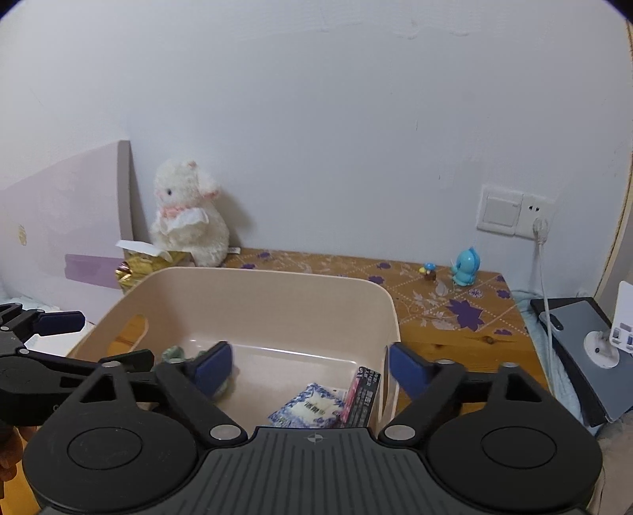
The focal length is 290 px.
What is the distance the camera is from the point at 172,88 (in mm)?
488

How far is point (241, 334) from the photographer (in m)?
0.381

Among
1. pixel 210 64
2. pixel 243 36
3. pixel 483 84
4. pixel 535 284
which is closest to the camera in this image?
pixel 483 84

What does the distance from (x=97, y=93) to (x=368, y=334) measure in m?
0.863

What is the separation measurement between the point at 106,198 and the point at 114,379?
731 millimetres

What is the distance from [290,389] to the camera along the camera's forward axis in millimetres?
329

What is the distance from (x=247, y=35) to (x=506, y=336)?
694 millimetres

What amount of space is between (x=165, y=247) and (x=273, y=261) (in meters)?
0.223

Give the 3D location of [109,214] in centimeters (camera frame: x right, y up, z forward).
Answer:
(-51.0, 16.0, 60.0)

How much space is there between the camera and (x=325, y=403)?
0.266 metres

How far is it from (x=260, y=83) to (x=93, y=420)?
1.887 ft

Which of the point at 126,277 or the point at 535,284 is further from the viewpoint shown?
the point at 535,284

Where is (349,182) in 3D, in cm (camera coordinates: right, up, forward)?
(6.6, 17.9, 53.2)

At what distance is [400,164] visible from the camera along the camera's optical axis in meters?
0.493

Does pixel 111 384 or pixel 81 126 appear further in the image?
pixel 81 126

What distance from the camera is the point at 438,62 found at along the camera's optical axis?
14.72 inches

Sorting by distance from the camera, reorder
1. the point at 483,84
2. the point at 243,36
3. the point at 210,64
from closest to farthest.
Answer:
the point at 483,84, the point at 243,36, the point at 210,64

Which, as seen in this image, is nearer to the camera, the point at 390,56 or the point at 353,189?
the point at 390,56

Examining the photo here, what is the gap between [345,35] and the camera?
15.11 inches

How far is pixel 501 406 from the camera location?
2.38 inches

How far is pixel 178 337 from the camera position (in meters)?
0.384

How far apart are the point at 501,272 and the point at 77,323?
27.72 inches

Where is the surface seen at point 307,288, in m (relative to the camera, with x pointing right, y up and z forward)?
(-0.007, -0.011, 0.331)
